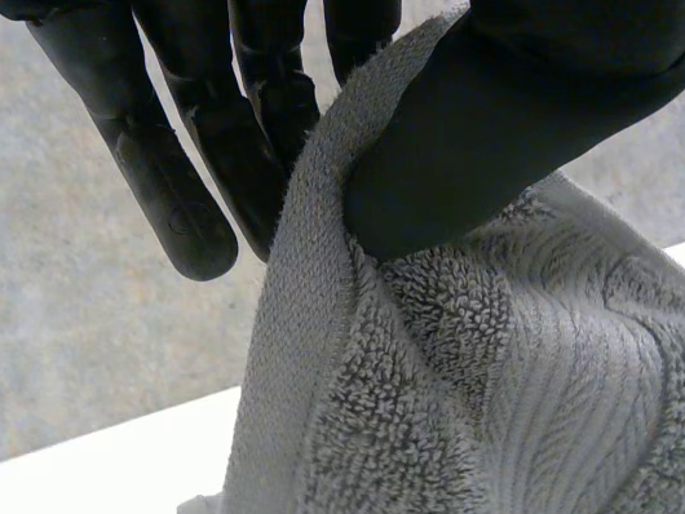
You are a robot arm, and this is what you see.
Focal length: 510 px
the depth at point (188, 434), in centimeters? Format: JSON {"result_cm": 50.6}
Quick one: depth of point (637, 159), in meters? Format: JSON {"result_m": 0.830}
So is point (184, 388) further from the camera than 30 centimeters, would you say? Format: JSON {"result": true}
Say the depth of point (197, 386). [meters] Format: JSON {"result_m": 0.614}
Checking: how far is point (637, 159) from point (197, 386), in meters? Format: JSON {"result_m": 0.765}
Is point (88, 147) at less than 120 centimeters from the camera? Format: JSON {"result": true}
